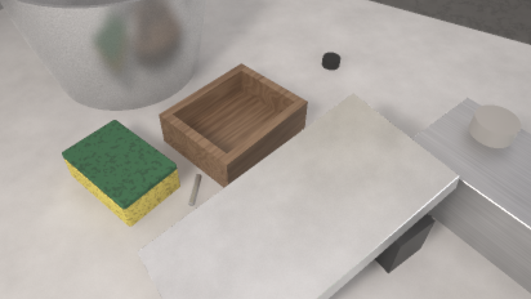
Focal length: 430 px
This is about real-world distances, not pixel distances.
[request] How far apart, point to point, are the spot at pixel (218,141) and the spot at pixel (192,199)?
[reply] 6.6 centimetres
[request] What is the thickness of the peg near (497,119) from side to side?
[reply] 3.5 centimetres
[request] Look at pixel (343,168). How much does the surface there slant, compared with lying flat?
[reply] 15°
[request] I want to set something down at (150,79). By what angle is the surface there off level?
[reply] 77°
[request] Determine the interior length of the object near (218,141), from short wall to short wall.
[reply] 9.1 centimetres
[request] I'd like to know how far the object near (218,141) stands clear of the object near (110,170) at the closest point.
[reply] 2.5 centimetres
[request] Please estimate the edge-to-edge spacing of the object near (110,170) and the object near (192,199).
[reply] 1.1 centimetres
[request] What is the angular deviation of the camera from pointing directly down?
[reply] 42°
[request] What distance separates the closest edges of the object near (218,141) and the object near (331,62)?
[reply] 9.4 centimetres
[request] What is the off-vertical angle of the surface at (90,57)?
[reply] 10°
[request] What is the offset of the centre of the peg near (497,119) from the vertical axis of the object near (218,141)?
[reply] 22.2 centimetres
